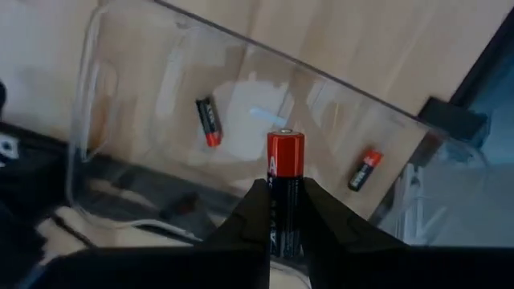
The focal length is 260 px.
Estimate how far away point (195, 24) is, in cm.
22.9
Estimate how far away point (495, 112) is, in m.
0.247
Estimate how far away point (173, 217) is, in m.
0.285
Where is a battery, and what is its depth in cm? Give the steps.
Position in the image: (286, 140)
Edges: (270, 193), (299, 193)
Size in pixels = 299 - 270 = 29 px
Actual size ≈ 1.0 cm
Distance = focal length * actual size / size in pixels = 260 * 1.0 / 29 = 9.0 cm
